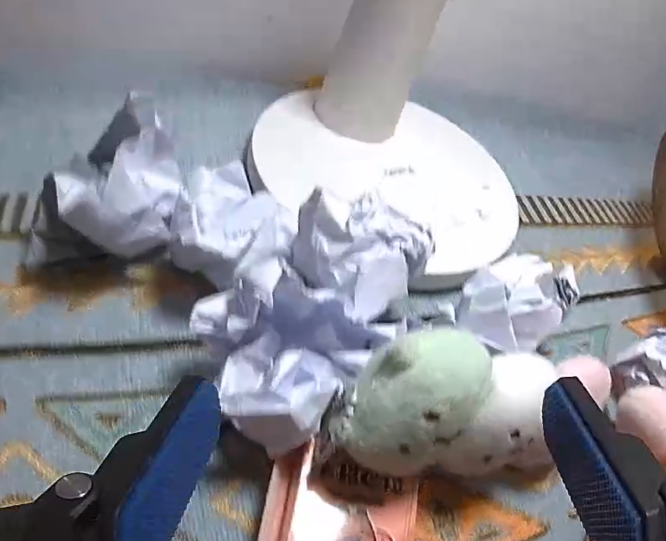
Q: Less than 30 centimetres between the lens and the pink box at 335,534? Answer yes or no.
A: Yes
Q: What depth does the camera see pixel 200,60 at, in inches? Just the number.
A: 12.0
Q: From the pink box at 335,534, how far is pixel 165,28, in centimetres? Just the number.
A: 28.6
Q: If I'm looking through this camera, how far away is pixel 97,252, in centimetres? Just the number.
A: 20.0
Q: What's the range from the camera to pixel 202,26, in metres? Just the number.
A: 0.287
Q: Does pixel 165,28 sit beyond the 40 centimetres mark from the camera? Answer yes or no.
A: No
